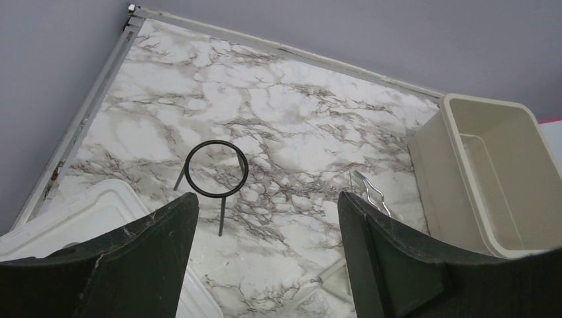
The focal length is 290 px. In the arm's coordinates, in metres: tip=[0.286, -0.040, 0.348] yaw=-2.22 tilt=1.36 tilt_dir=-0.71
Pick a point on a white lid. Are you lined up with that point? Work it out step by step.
White lid: at (108, 205)
Where the gripper would land, going straight down: (224, 272)
Error right in the picture: about -0.180 m
Error up in the picture: about 0.088 m
Picture right, in the arm's axes = (cos(yaw), sin(yaw)) = (cos(-2.22), sin(-2.22)) = (-0.605, -0.797)
Picture up, in the arm's axes = (-sin(yaw), cos(yaw)) = (0.797, -0.605)
Move = error right * picture right + error up * picture up = -0.180 * (-0.605, -0.797) + 0.088 * (0.797, -0.605) = (0.179, 0.090) m
New position = tip + move = (0.286, -0.040) + (0.179, 0.090) = (0.465, 0.050) m
Length of the move = sqrt(0.179^2 + 0.090^2) = 0.200 m
Lined up (within 0.02 m)? 0.200 >= 0.02, so no
